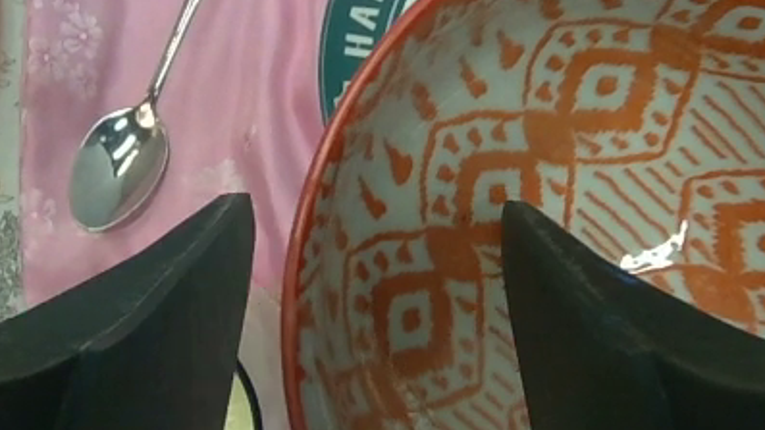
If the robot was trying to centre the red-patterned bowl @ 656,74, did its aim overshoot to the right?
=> No
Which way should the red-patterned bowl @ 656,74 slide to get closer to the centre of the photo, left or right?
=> Left
